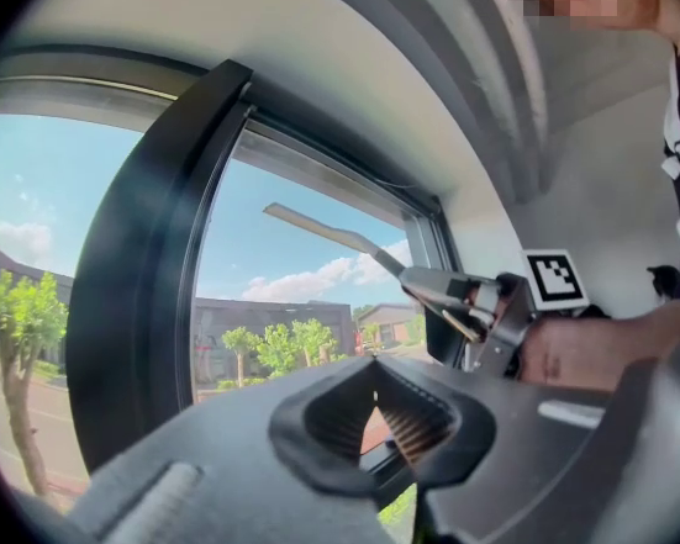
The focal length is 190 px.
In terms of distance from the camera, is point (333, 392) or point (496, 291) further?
point (496, 291)

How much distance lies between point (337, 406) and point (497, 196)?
2.793ft

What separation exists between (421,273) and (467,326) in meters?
0.073

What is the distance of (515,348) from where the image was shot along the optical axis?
0.110 meters

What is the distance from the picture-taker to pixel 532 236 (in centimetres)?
97.9

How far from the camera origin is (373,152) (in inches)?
21.78

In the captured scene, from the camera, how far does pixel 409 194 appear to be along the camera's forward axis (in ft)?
1.990

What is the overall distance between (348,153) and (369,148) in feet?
0.491

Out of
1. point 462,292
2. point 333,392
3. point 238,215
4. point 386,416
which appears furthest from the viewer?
point 238,215

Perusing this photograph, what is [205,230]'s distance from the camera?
23.4 centimetres

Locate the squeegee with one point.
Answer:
(331, 234)

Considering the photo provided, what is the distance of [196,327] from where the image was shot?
0.298 metres

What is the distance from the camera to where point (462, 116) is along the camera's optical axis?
0.546m

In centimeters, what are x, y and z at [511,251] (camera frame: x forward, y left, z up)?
(50.3, -61.2, 7.3)

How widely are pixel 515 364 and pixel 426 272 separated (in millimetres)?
127

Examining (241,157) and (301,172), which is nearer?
(241,157)

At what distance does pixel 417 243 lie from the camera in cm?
77.7

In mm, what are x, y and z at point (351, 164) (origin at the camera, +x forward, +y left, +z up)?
(461, -24, 291)
